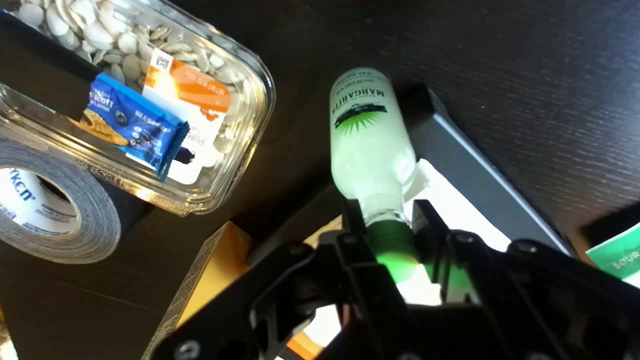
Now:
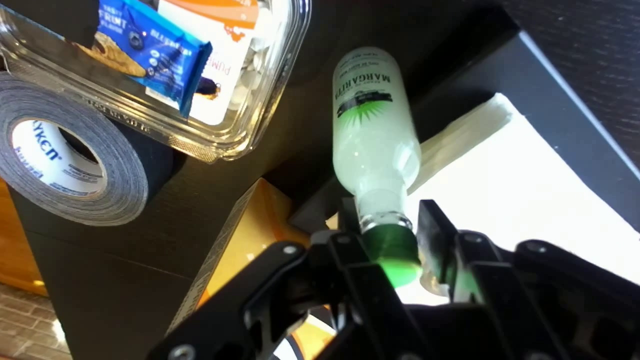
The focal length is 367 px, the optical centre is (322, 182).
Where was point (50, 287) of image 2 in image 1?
[7, 316]
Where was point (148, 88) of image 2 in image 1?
[129, 154]
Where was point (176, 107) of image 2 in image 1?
[154, 170]
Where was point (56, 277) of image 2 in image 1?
[15, 306]
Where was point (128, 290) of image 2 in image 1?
[91, 320]
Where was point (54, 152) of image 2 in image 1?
[28, 192]
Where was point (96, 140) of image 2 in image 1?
[73, 188]
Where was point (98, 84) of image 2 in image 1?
[82, 146]
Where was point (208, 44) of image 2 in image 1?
[185, 123]
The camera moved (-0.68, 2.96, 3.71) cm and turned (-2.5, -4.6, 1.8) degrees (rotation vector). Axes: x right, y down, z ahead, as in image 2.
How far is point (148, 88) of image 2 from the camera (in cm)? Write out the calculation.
Same point in image 1: (129, 154)
Lens distortion: small
Corrected for the turn = (129, 154) rotated by (2.5, 4.6, -1.8) degrees = (164, 145)
Parallax in y = 145 − 88 = 57 px
Pixels from centre = 145 − 182 = -37 px
Depth = (focal length × move down − pixels from centre × move ahead) ÷ parallax = (367 × 2.96 − (-37) × 3.71) ÷ 57 = (1086.32 − (-137.27)) ÷ 57 = 1223.59 ÷ 57 = 21.5 cm
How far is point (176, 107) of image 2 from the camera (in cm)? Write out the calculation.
Same point in image 1: (154, 170)
Lens distortion: small
Corrected for the turn = (154, 170) rotated by (2.5, 4.6, -1.8) degrees = (188, 159)
Parallax in y = 159 − 107 = 52 px
Pixels from centre = 159 − 182 = -23 px
Depth = (focal length × move down − pixels from centre × move ahead) ÷ parallax = (367 × 2.96 − (-23) × 3.71) ÷ 52 = (1086.32 − (-85.33)) ÷ 52 = 1171.65 ÷ 52 = 22.5 cm
